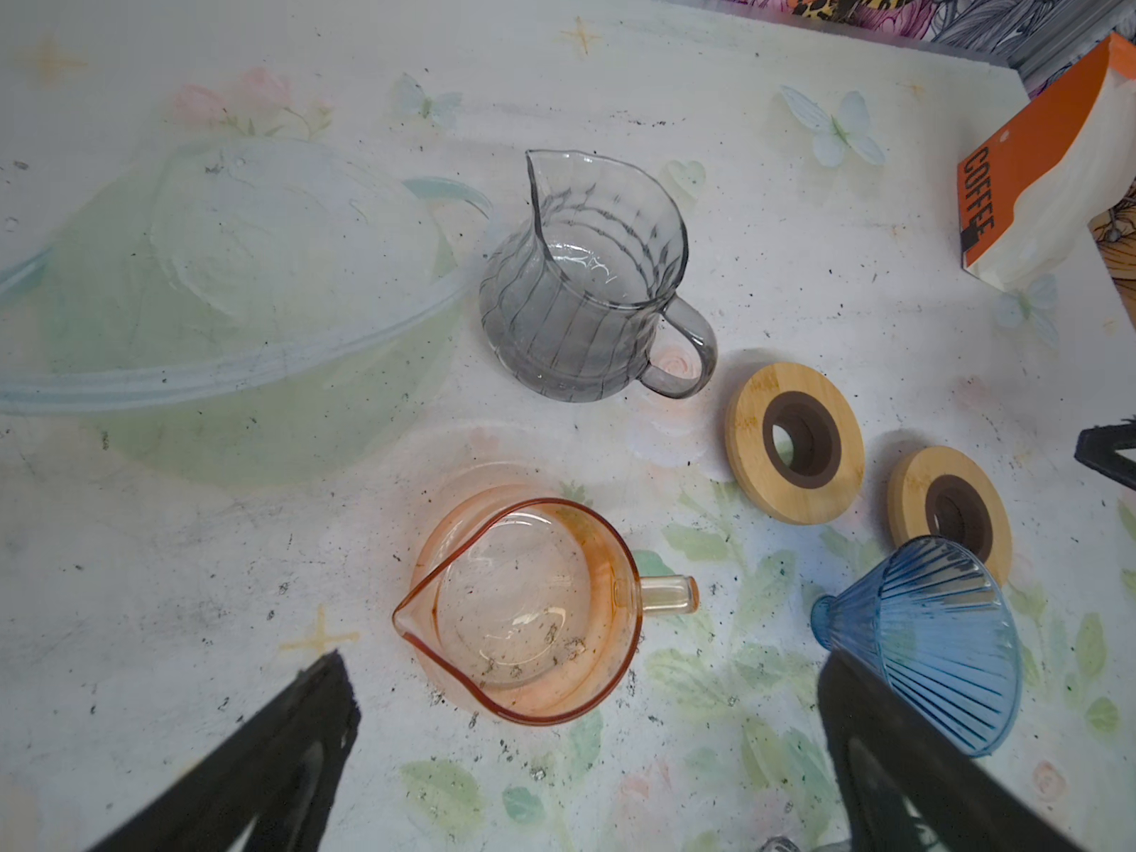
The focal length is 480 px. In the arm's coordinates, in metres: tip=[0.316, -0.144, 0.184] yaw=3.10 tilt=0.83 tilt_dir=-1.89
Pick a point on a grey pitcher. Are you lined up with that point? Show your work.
Grey pitcher: pixel (545, 324)
Going straight down, the gripper lands at: (490, 624)
Offset right in the image: about 0.013 m
Offset up in the image: about 0.134 m
Image right, in the arm's axes = (cos(yaw), sin(yaw)) = (cos(3.10), sin(3.10)) = (-0.999, 0.042)
Image up, in the arm's axes = (-sin(yaw), cos(yaw)) = (-0.042, -0.999)
Move = offset right * image right + offset up * image up = 0.013 * (-0.999, 0.042) + 0.134 * (-0.042, -0.999) = (-0.019, -0.133) m
New position = tip + move = (0.316, -0.144) + (-0.019, -0.133) = (0.297, -0.277) m
Distance to move = sqrt((-0.019)^2 + (-0.133)^2) = 0.134 m
Lined up (within 0.02 m)? 0.134 >= 0.02, so no
